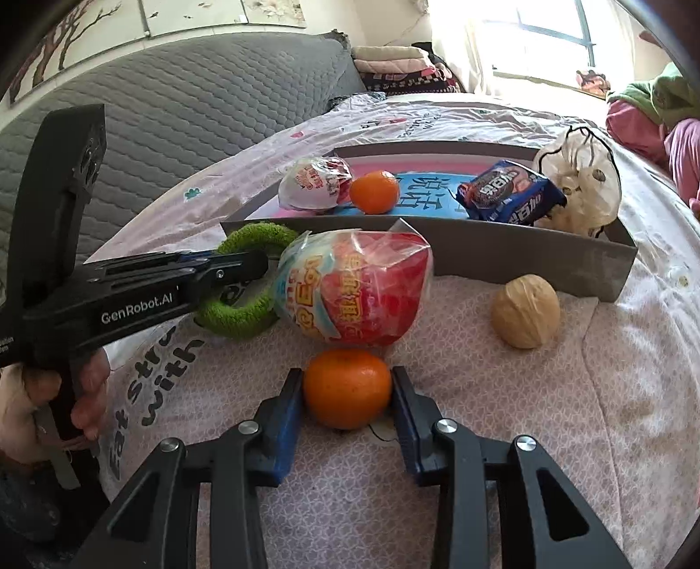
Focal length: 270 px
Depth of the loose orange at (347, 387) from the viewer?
Somewhere near 9.5 centimeters.
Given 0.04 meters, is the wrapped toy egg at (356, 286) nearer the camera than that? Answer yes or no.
no
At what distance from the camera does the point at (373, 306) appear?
Depth: 10.3 centimeters.
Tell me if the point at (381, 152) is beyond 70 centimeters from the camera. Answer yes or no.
no
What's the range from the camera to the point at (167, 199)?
It's roughly 49.6 centimeters from the lens.
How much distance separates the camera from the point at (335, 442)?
That's 9.7 centimeters.
